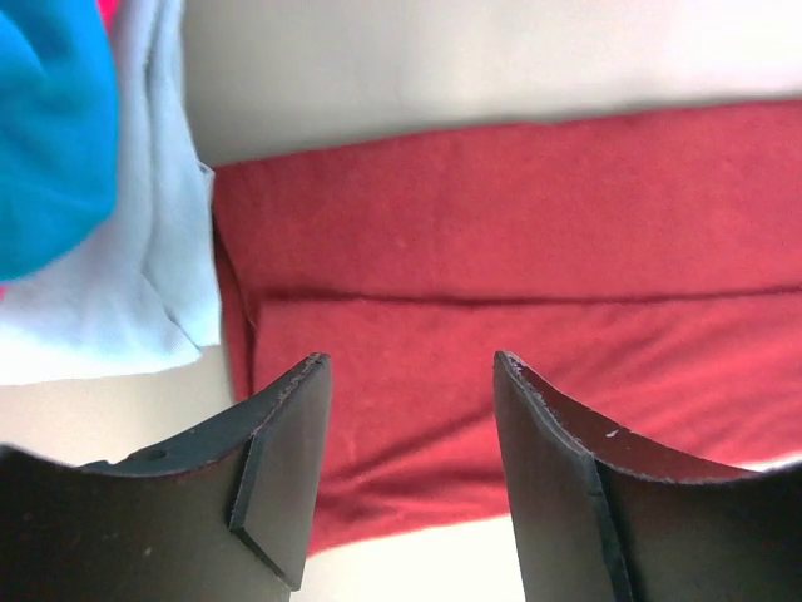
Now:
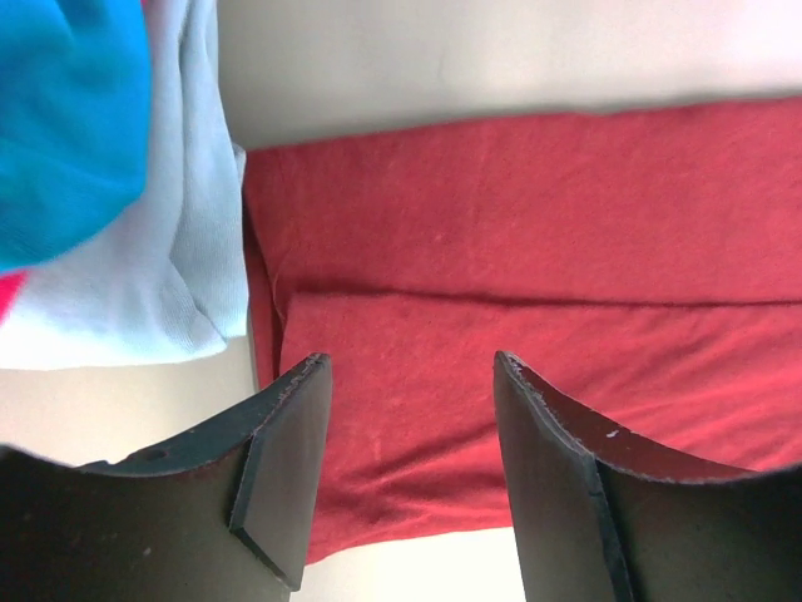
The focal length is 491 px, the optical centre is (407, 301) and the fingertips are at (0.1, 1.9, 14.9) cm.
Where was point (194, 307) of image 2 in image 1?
[167, 318]
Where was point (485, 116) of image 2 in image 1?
[441, 127]
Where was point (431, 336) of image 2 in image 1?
[399, 338]
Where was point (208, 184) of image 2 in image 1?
[177, 200]
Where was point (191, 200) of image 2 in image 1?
[160, 215]
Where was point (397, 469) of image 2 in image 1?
[373, 468]
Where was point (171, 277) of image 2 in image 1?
[143, 289]
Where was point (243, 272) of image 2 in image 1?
[214, 284]
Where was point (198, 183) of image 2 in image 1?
[167, 200]
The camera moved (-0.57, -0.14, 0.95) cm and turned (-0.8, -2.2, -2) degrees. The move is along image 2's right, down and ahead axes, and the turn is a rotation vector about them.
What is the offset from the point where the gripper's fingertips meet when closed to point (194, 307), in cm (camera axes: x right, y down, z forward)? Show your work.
Same point in image 1: (167, 318)
Lens distortion: small
With the camera's turn undone = (167, 318) rotated by (0.8, 2.2, 2) degrees = (190, 303)
Shift in x = 190 - 194 = -4 px, too small to triangulate
Depth: about 14.0 cm
Right of the camera = (x - centre x) * depth / focal length = (194 - 407) * 14.0 / 491 = -6.1 cm
Down from the camera = (y - centre y) * depth / focal length = (307 - 301) * 14.0 / 491 = 0.2 cm
Offset = (right, down, depth) - fingertips = (-6.1, 0.2, 14.0) - (0.1, 1.9, 14.9) = (-6.2, -1.7, -0.9) cm
Would the fingertips close on that exact spot? no
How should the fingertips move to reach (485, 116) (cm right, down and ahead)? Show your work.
Same point in image 1: (441, 127)
Lens distortion: small
With the camera's turn undone = (441, 127) rotated by (0.8, 2.2, 2) degrees = (466, 120)
Shift in x = 466 - 485 = -19 px
Pixels from centre = 466 - 407 = 59 px
Depth = (focal length * move right - pixels from centre * move ahead) / shift = (491 * (-0.57) - 59 * 0.95) / (-19) = (-279.87 - 56.05) / (-19) = -335.92 / (-19) = 17.7 cm
Right of the camera = (x - centre x) * depth / focal length = (485 - 407) * 17.7 / 491 = 2.8 cm
Down from the camera = (y - centre y) * depth / focal length = (116 - 301) * 17.7 / 491 = -6.7 cm
Offset = (right, down, depth) - fingertips = (2.8, -6.7, 17.7) - (0.1, 1.9, 14.9) = (2.7, -8.6, 2.8) cm
Would the fingertips close on that exact spot? no
